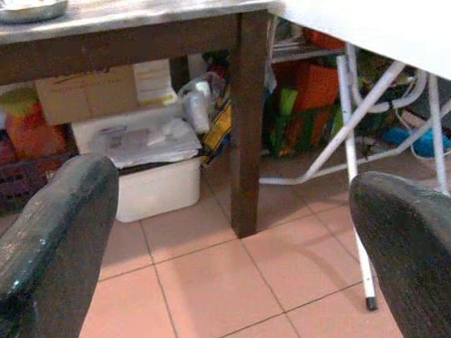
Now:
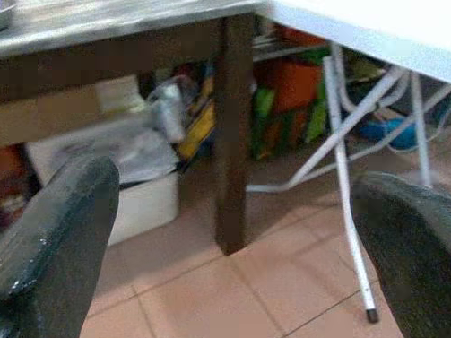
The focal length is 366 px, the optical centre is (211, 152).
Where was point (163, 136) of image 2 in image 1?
[190, 126]
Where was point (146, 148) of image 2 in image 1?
[173, 134]
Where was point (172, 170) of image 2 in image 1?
[194, 155]
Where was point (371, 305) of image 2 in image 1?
[371, 293]
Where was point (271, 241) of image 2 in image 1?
[283, 230]
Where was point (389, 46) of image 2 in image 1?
[371, 37]
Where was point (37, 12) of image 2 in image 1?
[87, 5]
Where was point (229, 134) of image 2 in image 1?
[243, 121]
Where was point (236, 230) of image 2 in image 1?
[249, 217]
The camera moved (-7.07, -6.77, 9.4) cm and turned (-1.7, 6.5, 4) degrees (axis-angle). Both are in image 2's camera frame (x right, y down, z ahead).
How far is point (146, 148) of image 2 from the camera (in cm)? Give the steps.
Match in image 1: (173, 134)
Lens distortion: small
Corrected for the turn = (173, 134) rotated by (1.7, -6.5, -4) degrees = (129, 127)
Shift in y = 127 - 148 = -21 px
Pixels from centre = 127 - 152 = -25 px
Depth = (focal length × move down - pixels from centre × move ahead) / shift = (366 × (-6.77) - (-25) × 9.4) / (-21) = (-2477.82 - (-235)) / (-21) = -2242.82 / (-21) = 106.8 cm
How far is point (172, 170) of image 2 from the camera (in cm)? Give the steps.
Match in image 1: (194, 155)
Lens distortion: small
Corrected for the turn = (194, 155) rotated by (1.7, -6.5, -4) degrees = (152, 147)
Shift in y = 147 - 170 = -23 px
Pixels from centre = 147 - 152 = -5 px
Depth = (focal length × move down - pixels from centre × move ahead) / shift = (366 × (-6.77) - (-5) × 9.4) / (-23) = (-2477.82 - (-47)) / (-23) = -2430.82 / (-23) = 105.7 cm
